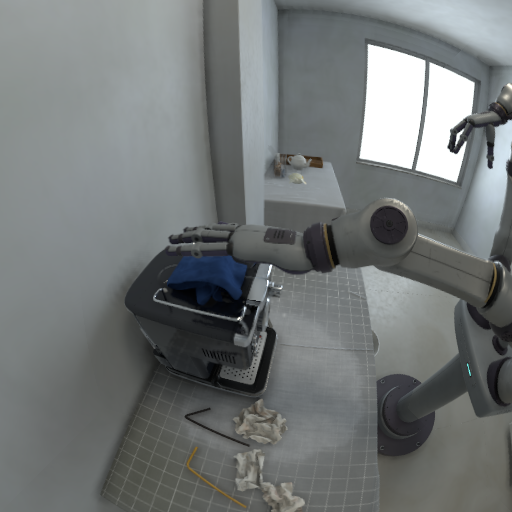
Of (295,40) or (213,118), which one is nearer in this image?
(213,118)

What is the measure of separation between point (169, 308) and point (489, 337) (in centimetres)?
98.7

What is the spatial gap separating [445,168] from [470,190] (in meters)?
0.51

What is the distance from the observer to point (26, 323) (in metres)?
0.19

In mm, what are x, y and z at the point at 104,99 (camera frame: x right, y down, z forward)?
(-267, -276, 263)

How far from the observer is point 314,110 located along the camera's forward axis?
2.11 meters

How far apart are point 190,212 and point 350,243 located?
559 mm

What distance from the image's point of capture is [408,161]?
87.36 inches

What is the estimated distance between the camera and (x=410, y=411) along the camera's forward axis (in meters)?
0.73

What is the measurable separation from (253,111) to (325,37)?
81.70 inches

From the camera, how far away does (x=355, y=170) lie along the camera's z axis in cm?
243.0

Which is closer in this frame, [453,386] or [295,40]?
[453,386]

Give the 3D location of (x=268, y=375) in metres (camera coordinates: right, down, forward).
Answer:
(0.032, 0.302, 0.512)

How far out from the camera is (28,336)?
7.43 inches

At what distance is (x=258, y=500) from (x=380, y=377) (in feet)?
3.93

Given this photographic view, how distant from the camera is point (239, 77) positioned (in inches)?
22.07

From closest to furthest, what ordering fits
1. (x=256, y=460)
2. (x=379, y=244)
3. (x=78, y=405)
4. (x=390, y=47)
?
(x=379, y=244) < (x=78, y=405) < (x=256, y=460) < (x=390, y=47)

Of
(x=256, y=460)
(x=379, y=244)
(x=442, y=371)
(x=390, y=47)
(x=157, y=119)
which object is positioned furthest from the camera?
(x=390, y=47)

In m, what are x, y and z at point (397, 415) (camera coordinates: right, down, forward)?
(0.754, 0.850, 0.815)

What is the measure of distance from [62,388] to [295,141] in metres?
2.79

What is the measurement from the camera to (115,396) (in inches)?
14.58

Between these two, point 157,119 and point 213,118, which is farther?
point 213,118

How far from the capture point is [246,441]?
15.44 inches
